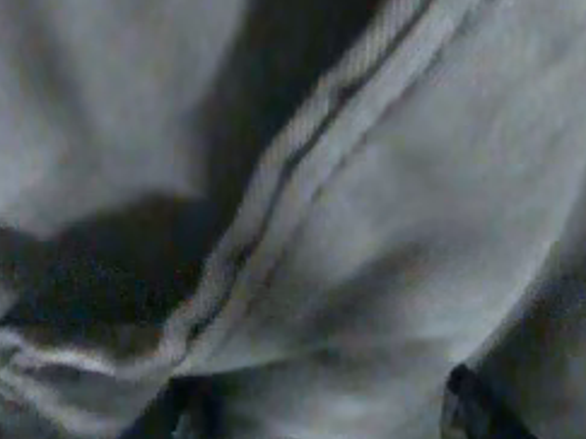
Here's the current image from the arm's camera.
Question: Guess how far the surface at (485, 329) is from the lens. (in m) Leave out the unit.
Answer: 0.100

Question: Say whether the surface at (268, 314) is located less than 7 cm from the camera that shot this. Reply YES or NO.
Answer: NO

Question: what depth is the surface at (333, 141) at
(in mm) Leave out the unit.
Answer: 83

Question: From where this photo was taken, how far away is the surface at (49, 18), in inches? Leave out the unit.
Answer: 3.0

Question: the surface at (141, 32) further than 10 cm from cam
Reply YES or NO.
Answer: NO

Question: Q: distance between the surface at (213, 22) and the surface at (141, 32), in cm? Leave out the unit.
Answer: 0.7

